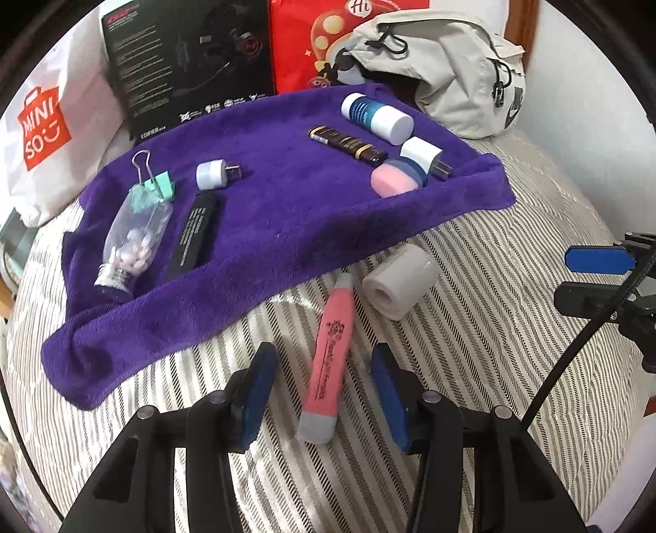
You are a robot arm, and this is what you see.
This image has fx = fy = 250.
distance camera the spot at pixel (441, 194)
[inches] roughly 5.4 inches
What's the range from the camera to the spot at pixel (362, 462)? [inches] roughly 3.8 inches
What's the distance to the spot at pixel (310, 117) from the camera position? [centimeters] roughly 23.8 centimeters
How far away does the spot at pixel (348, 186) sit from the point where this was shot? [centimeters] roughly 18.0 centimeters
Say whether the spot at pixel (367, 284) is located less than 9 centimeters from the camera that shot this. no
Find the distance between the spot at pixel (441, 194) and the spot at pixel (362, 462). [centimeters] roughly 15.6 centimeters
